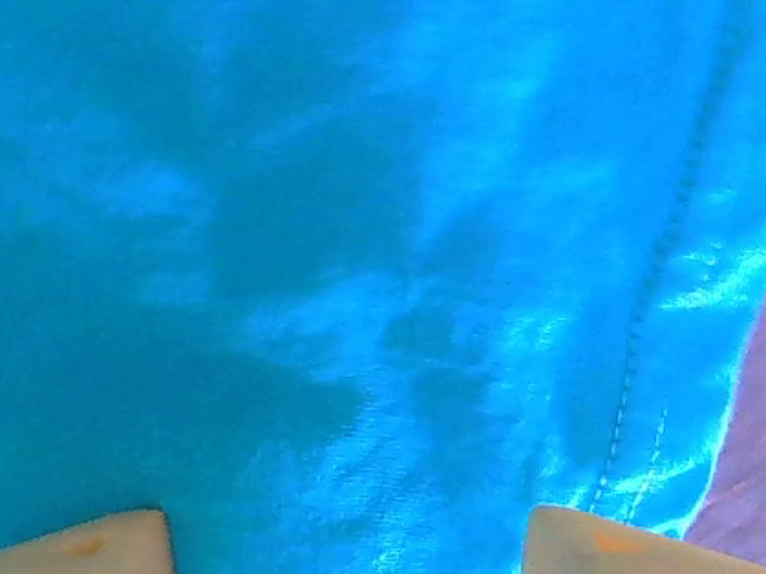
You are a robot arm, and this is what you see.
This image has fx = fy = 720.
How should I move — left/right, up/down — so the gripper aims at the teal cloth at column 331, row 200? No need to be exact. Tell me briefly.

0 cm left and 4 cm up should do it.

